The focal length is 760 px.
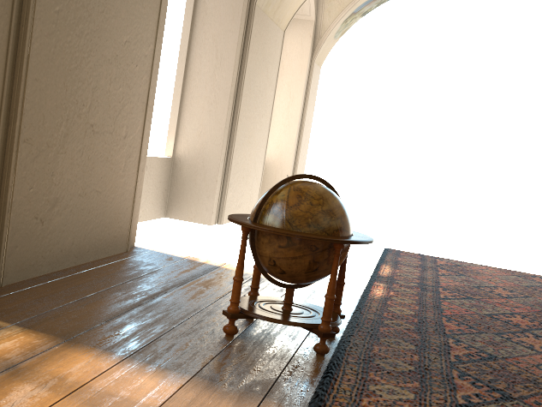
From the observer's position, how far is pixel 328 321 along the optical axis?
20.3 ft

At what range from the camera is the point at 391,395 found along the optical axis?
5387 mm

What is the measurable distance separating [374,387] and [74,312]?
8.49 feet

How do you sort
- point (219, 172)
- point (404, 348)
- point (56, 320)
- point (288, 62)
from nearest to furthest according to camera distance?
point (56, 320), point (404, 348), point (219, 172), point (288, 62)

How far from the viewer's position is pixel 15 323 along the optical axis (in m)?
5.74

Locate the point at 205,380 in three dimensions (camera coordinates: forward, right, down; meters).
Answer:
(5.11, -0.45, 1.20)

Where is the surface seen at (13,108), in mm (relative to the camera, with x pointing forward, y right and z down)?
(6626, -2272, -838)

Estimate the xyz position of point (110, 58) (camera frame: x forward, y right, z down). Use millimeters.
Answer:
(8370, -1771, -1599)

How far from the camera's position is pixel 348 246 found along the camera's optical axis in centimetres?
650

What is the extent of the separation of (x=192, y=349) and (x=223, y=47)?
29.4 ft

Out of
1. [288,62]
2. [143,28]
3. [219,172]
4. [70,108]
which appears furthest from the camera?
[288,62]

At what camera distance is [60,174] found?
762 centimetres

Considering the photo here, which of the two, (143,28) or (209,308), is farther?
(143,28)

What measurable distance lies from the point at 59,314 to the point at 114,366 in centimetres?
127

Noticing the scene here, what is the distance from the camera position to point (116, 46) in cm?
845

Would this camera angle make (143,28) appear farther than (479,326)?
Yes

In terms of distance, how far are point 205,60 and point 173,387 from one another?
9.86 meters

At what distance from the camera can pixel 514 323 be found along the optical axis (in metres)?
8.92

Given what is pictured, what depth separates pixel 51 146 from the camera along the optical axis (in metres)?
7.35

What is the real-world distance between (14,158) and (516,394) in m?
4.66

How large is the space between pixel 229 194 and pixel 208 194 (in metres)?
0.78

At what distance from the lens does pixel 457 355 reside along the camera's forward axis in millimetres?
6912

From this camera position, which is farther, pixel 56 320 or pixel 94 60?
pixel 94 60
